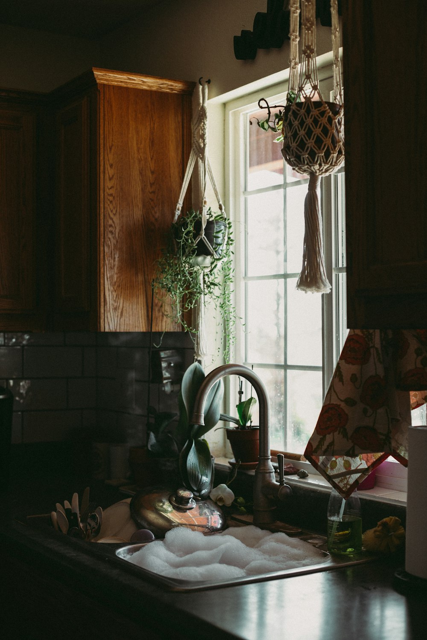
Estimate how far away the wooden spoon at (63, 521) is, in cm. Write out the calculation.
Edges: (59, 510), (65, 534)
Real span across the view ≈ 6.8 cm
Span in the image = √((65 − 59)² + (534 − 510)²) = 25 px
Focal length ≈ 730 px
Depth = focal length × real span ÷ span in the image = 730 × 6.8 ÷ 25 = 198.6 cm
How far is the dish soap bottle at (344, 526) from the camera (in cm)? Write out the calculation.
Edges: (334, 488), (334, 553)
Real span across the view ≈ 15.2 cm
Span in the image = 553 − 488 = 65 px
Depth = focal length × real span ÷ span in the image = 730 × 15.2 ÷ 65 = 170.7 cm
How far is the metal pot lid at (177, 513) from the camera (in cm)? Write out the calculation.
Edges: (131, 515), (220, 508)
Real span across the view ≈ 24.6 cm
Span in the image = √((220 − 131)² + (515 − 508)²) = 89 px
Depth = focal length × real span ÷ span in the image = 730 × 24.6 ÷ 89 = 201.8 cm
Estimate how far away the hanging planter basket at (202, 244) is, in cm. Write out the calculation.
Edges: (174, 234), (226, 234)
Real span across the view ≈ 16.9 cm
Span in the image = 226 − 174 = 52 px
Depth = focal length × real span ÷ span in the image = 730 × 16.9 ÷ 52 = 237.2 cm
